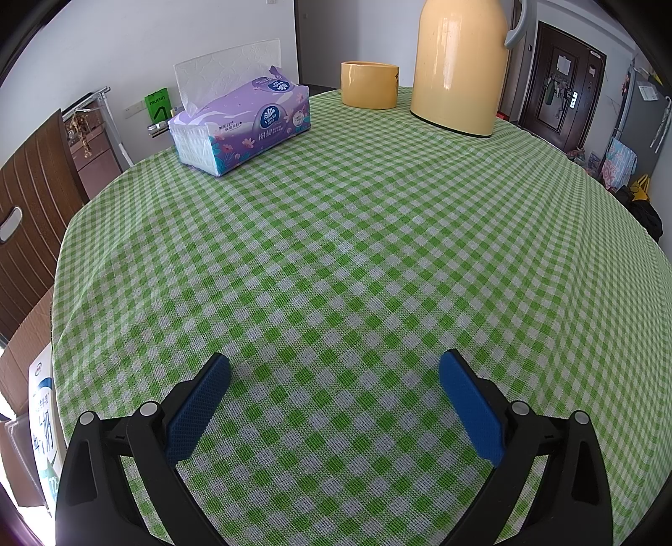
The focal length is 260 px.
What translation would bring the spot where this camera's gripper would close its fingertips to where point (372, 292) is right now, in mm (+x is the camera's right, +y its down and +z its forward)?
(21, -29, 7)

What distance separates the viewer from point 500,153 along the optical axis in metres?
0.255

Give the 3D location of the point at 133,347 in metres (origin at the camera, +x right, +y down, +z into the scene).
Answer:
(-0.119, 0.039, 0.116)

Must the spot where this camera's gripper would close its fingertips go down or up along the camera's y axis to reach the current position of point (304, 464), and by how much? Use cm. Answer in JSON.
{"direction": "down", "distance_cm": 4.1}

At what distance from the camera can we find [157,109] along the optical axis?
1.295m

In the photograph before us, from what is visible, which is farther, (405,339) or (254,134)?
(254,134)

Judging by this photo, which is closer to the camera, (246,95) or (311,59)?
(246,95)

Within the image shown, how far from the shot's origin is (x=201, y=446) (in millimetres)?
88

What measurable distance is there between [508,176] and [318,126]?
230 mm

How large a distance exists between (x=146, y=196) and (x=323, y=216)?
0.659 feet

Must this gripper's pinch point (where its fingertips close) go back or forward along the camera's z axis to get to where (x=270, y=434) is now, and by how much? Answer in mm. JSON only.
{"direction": "back", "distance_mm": 36}

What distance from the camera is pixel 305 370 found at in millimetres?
113

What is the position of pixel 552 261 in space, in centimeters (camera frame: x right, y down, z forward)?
(17.3, -1.6, 15.0)

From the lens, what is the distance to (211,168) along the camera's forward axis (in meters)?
0.206

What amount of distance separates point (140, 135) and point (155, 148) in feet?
0.640

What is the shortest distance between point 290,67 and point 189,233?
355.4 centimetres

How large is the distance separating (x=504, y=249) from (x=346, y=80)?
329 mm

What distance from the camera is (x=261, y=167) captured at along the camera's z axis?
0.218 meters

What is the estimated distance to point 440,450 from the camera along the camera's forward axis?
0.088 metres

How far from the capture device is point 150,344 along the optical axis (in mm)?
118

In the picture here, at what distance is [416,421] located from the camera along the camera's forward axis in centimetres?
9.7

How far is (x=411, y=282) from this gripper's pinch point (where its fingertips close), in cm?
5.7

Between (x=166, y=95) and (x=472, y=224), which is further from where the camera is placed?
(x=166, y=95)

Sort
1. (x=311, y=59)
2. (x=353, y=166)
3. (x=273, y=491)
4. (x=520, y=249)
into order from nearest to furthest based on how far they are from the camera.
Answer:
(x=273, y=491)
(x=520, y=249)
(x=353, y=166)
(x=311, y=59)

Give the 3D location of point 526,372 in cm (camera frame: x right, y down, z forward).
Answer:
(10.4, 4.9, 10.5)

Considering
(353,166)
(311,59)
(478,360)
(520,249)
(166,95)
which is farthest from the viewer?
(311,59)

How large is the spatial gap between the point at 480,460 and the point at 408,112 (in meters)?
0.416
